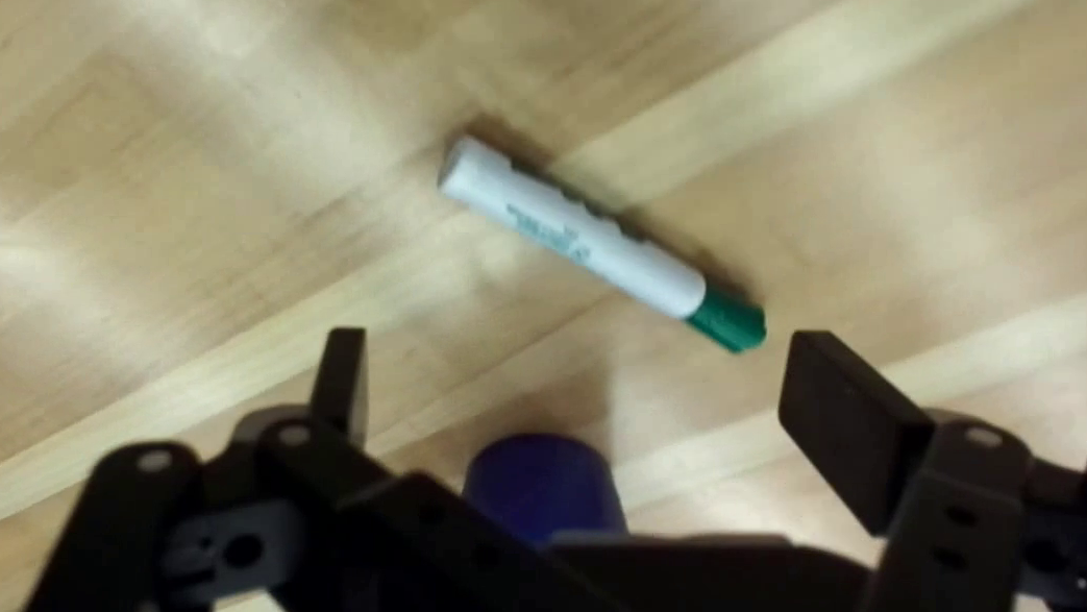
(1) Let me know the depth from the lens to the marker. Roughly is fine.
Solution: Roughly 238mm.
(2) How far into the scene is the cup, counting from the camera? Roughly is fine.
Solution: Its depth is about 279mm.
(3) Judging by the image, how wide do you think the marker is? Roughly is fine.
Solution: About 17mm across.
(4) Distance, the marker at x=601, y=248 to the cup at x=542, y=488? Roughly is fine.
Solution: 96mm or so.
